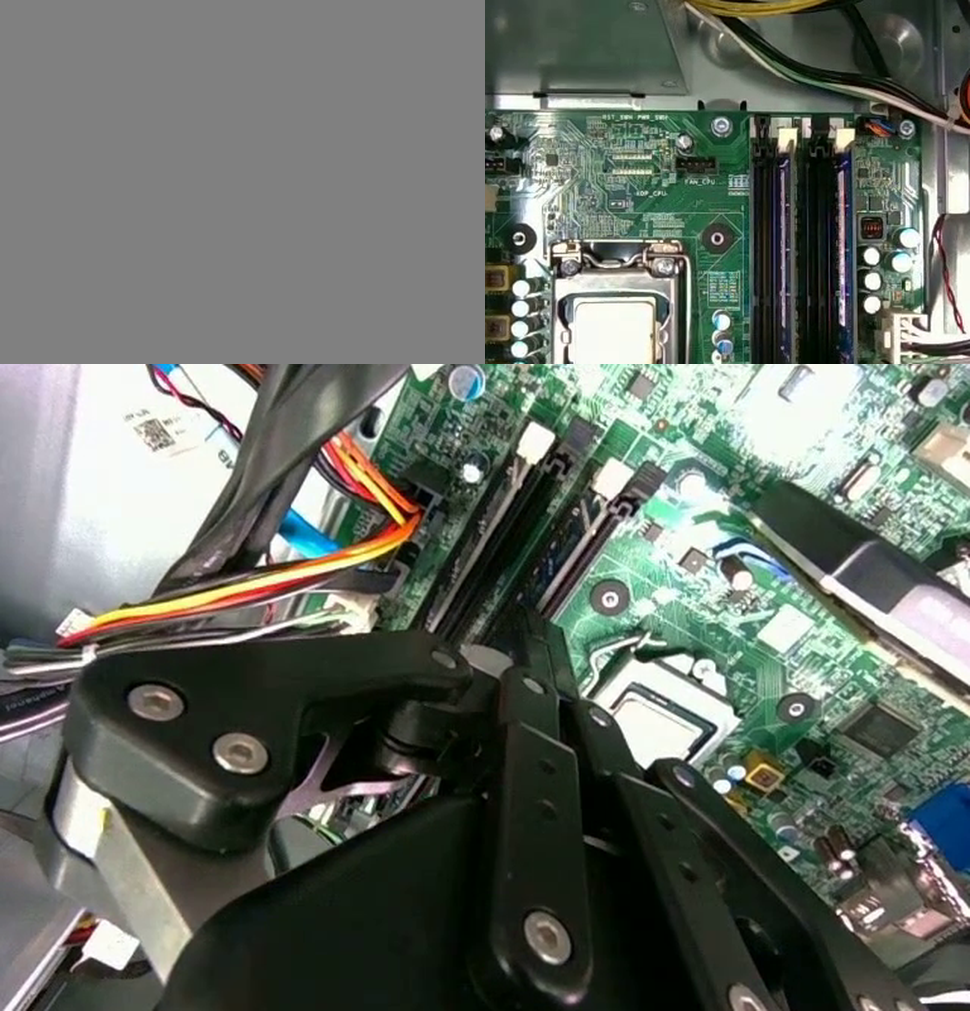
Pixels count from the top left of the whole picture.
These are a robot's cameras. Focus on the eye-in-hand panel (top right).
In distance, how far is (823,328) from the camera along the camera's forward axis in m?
0.181

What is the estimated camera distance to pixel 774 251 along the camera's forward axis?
0.188 metres

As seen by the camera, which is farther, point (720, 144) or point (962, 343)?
point (720, 144)

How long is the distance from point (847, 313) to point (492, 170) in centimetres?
14.0

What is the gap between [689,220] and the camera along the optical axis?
19.4 centimetres

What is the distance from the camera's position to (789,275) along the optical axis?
18.4 cm

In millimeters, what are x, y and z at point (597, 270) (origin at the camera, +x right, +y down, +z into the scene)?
(-48, 33, 188)

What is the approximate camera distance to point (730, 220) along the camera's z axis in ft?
0.637

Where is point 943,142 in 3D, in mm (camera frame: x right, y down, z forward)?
(88, -16, 202)

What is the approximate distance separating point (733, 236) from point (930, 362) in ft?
0.273

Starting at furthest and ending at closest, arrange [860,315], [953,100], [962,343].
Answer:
[953,100]
[860,315]
[962,343]

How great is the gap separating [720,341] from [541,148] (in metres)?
0.101

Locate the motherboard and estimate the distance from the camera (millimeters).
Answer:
[634,170], 197 millimeters

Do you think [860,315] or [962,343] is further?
[860,315]

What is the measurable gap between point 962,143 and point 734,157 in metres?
0.093

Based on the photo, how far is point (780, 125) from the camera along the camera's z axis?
198 millimetres

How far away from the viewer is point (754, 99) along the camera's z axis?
20.9 cm

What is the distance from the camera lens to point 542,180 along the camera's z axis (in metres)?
0.197
